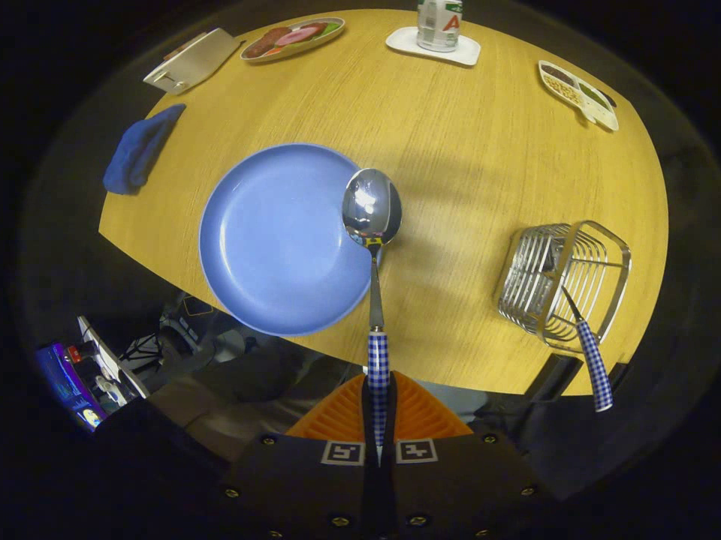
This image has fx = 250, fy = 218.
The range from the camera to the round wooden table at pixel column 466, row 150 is 212 mm.
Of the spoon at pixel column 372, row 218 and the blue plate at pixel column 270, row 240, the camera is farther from the blue plate.
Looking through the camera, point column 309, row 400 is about 357 mm away.
